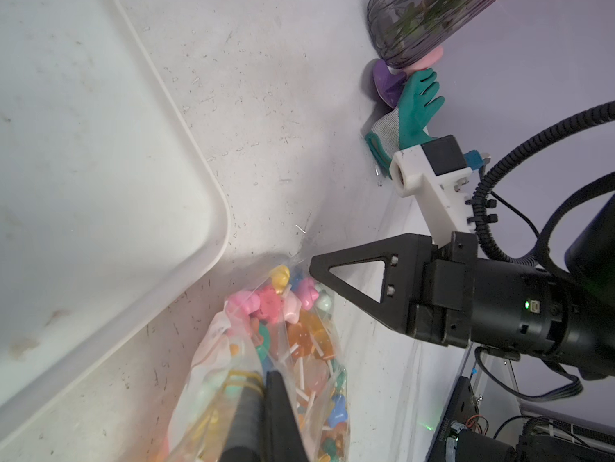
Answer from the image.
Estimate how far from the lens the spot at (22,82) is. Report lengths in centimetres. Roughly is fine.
11 cm
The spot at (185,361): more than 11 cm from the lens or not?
Yes
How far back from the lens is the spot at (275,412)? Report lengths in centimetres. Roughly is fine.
7 cm
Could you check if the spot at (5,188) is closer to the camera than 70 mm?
No
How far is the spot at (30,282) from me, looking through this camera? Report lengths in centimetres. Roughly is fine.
11 cm
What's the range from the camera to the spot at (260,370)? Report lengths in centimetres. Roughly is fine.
13 cm
